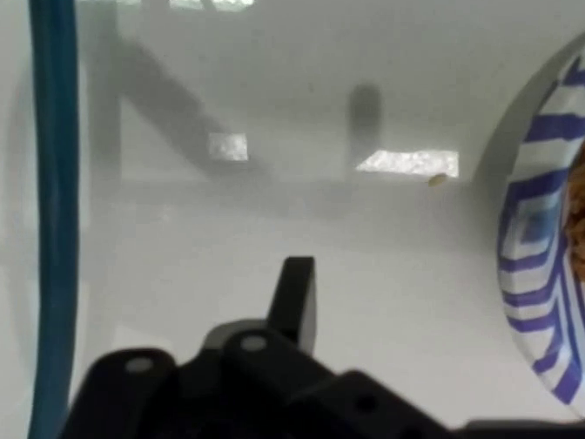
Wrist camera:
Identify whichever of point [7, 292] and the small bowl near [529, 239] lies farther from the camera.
point [7, 292]
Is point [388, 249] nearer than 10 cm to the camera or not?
No.
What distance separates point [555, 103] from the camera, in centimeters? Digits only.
13.9
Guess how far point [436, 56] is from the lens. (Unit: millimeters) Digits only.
170
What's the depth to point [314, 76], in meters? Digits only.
0.175
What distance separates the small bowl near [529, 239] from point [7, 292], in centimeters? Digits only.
16.0
